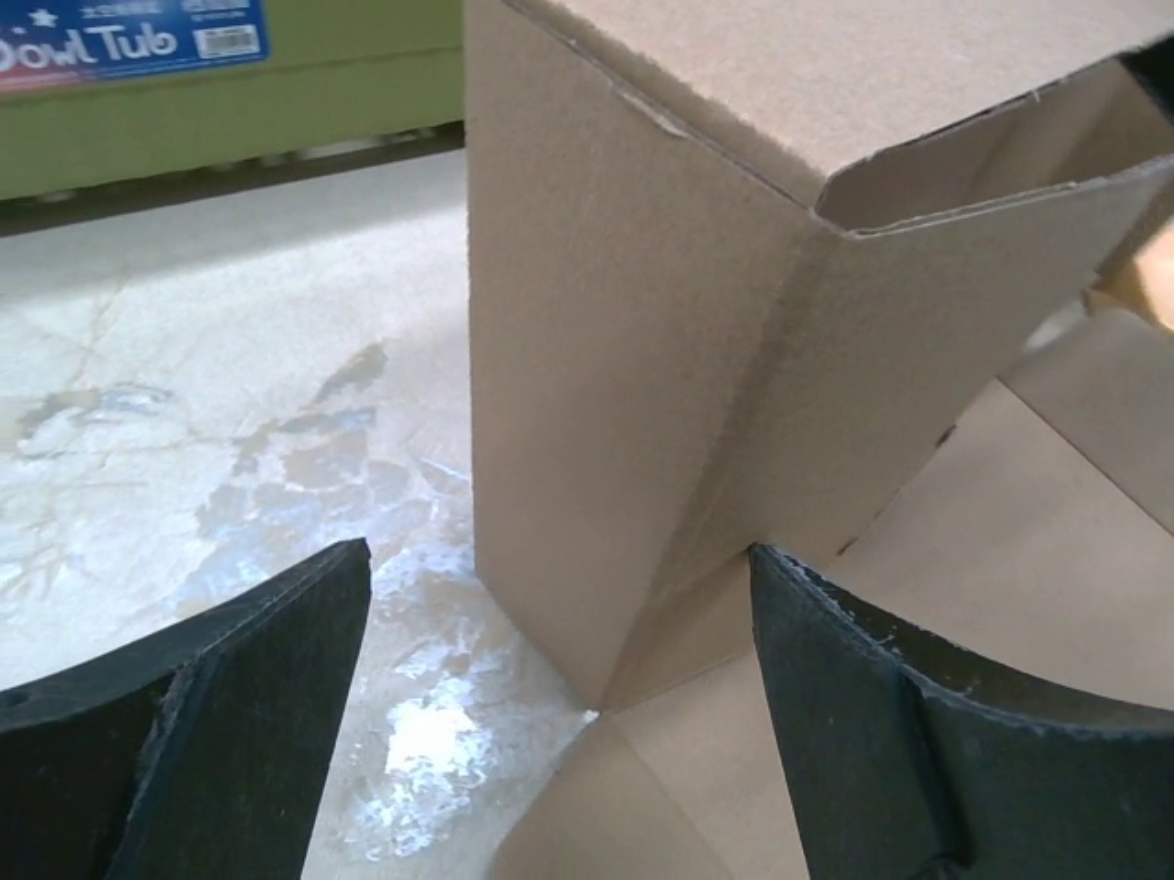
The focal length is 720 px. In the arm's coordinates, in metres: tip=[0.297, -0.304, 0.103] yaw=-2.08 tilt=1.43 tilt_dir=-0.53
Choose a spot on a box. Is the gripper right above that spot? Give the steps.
Box: pixel (773, 228)
Going straight down, the gripper lands at: (518, 681)
Offset right in the image ≈ 0.012 m
Offset up in the image ≈ 0.003 m
Image right, in the arm's axes = (cos(yaw), sin(yaw)) = (cos(-2.08), sin(-2.08)) = (-0.487, -0.873)
Image up, in the arm's axes = (-sin(yaw), cos(yaw)) = (0.873, -0.487)
Move = offset right · image right + offset up · image up = 0.012 · (-0.487, -0.873) + 0.003 · (0.873, -0.487) = (-0.003, -0.012) m
Target = tip + move = (0.297, -0.304) + (-0.003, -0.012) = (0.294, -0.316) m
Distance to move = √((-0.003)² + (-0.012)²) = 0.012 m
Lined up (within 0.02 m)? 0.012 < 0.02, so yes
